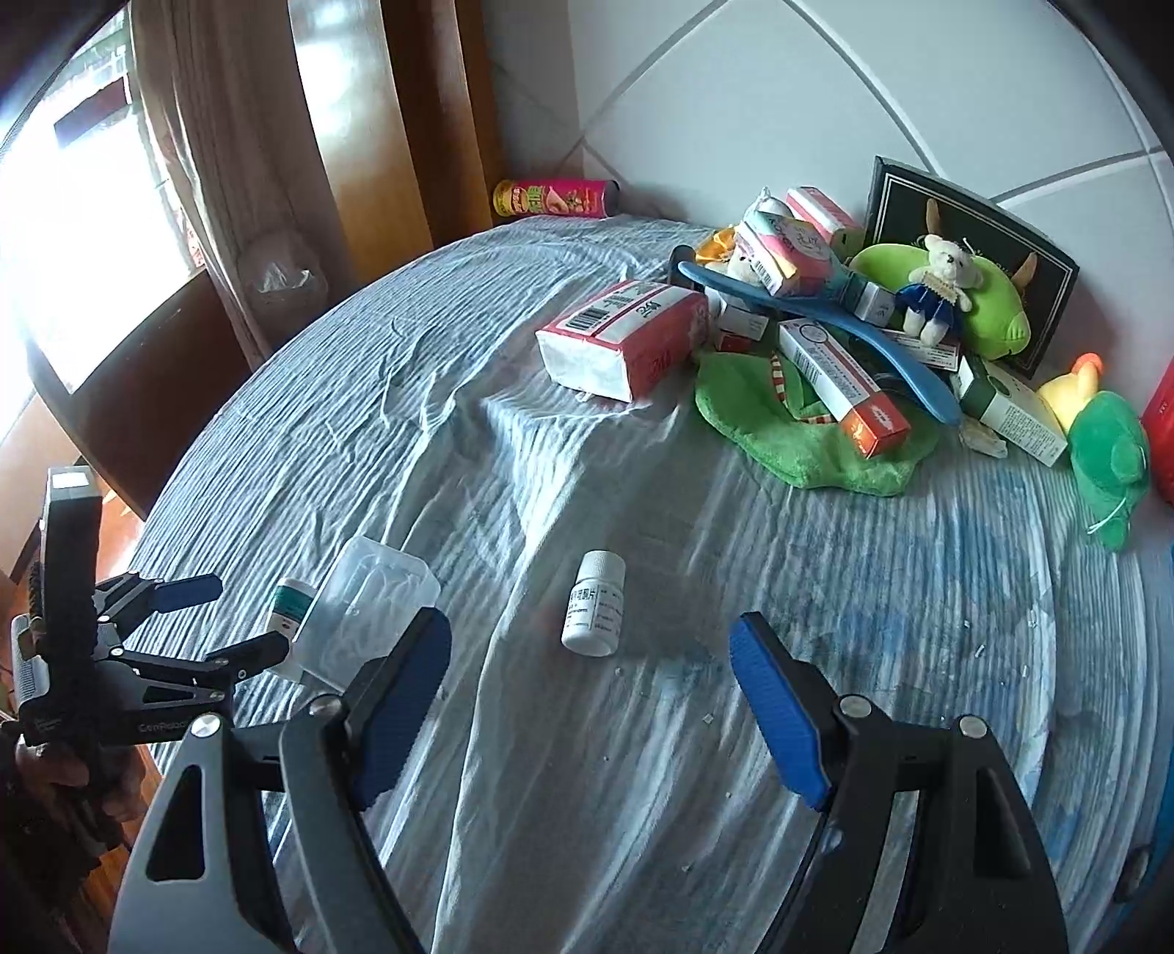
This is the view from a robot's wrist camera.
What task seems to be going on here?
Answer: Two hand-held grippers seem to be about to pick up or move small items on a cloth-covered table.
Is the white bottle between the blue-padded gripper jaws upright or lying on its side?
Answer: It is standing upright.
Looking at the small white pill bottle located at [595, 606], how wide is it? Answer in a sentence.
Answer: The real-world width of the small white pill bottle located at [595, 606] is close to 2.9 centimeters.
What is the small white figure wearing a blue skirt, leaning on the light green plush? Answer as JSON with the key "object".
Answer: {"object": "stuffed toy animal"}
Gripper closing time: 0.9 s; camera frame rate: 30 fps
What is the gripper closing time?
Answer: 0.9 s
